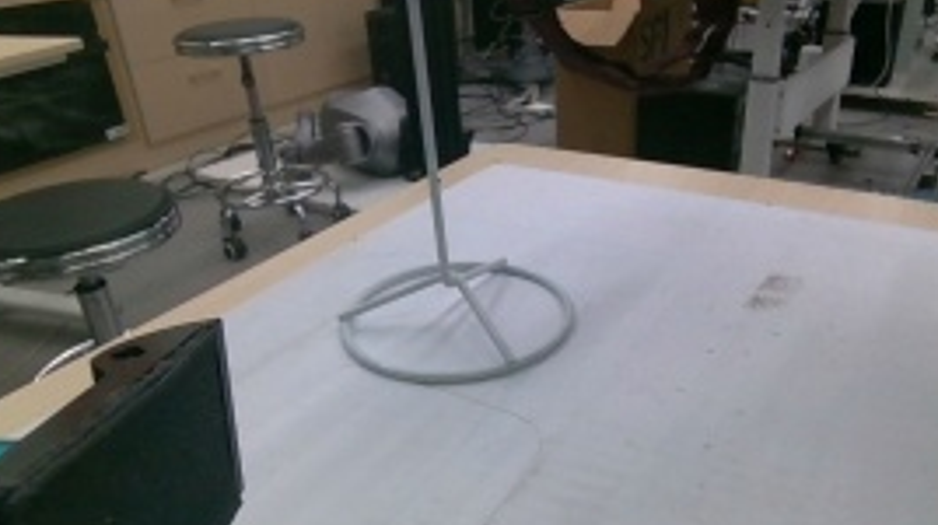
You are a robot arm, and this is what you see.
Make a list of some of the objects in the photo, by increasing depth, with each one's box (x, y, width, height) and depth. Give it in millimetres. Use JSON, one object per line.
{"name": "black round stool", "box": [175, 18, 175, 241], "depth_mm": 2240}
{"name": "black computer tower", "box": [637, 70, 109, 102], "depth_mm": 2251}

